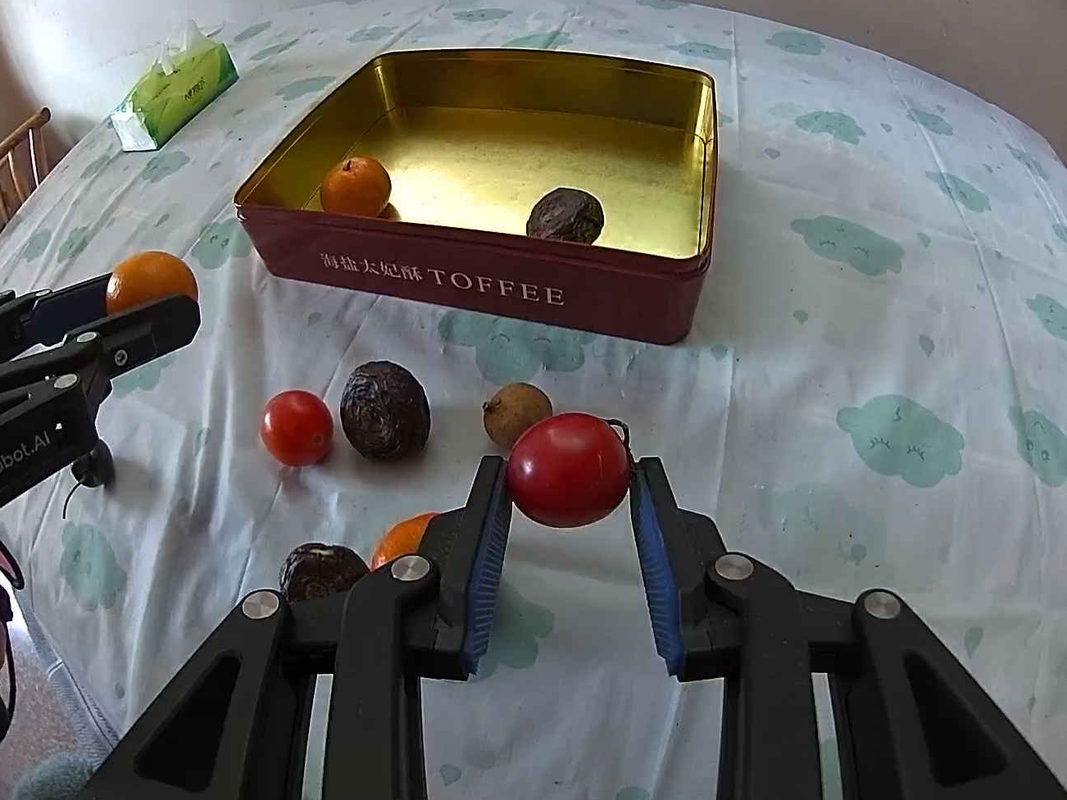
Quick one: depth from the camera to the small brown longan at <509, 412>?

17.9 centimeters

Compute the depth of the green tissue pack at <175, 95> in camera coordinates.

35.0 centimeters

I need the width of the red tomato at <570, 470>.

2.8 centimeters

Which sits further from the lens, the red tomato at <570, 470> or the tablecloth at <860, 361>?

the tablecloth

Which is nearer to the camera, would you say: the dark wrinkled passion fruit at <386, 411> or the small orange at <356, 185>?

the dark wrinkled passion fruit

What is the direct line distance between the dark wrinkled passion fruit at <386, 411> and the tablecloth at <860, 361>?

21.0 centimeters

